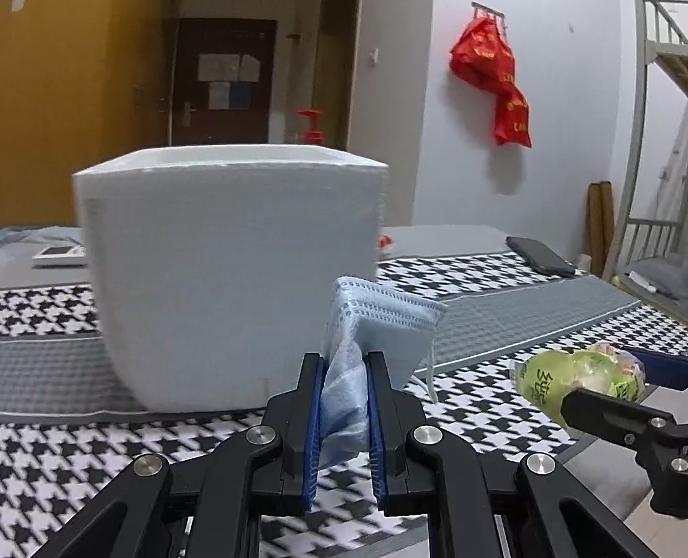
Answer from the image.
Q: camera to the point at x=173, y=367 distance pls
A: 20.3 centimeters
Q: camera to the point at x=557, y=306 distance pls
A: 42.0 centimeters
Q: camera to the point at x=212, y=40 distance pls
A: 300.4 centimeters
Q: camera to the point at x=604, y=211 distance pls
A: 196.0 centimeters
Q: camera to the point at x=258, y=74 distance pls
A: 333.2 centimeters
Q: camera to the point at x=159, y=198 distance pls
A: 16.4 centimeters
